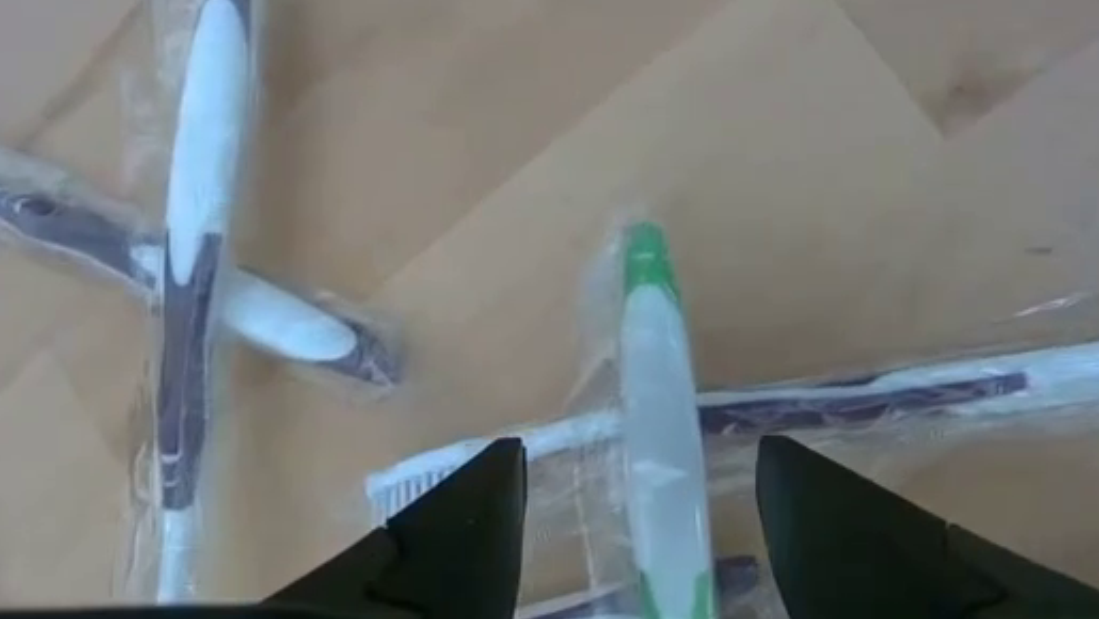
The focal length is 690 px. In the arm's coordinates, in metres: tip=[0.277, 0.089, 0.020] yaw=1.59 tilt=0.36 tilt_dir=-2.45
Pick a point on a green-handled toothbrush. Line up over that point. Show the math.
Green-handled toothbrush: at (658, 440)
Spot straight below the gripper: (646, 443)
Error right in the picture ≈ 0.002 m
Error up in the picture ≈ 0.000 m
Picture right, in the arm's axes = (cos(yaw), sin(yaw)) = (cos(1.59), sin(1.59)) = (-0.019, 1.000)
Picture up, in the arm's axes = (-sin(yaw), cos(yaw)) = (-1.000, -0.019)
Move = error right · picture right + error up · picture up = 0.002 · (-0.019, 1.000) + 0.000 · (-1.000, -0.019) = (0.000, 0.002) m
New position = tip + move = (0.277, 0.089) + (0.000, 0.002) = (0.277, 0.091) m
Length of the move = √(0.000² + 0.002²) = 0.002 m
Lined up before moving (within 0.02 m)? 0.002 < 0.02, so yes
